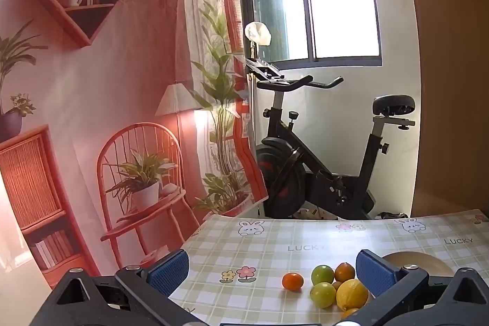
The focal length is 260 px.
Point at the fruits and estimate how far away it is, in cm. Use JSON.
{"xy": [328, 286], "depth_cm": 43.0}
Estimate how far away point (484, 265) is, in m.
0.43
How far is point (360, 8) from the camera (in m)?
1.27
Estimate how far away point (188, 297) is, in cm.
47.5
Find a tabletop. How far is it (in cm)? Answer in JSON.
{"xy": [241, 244], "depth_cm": 65.0}
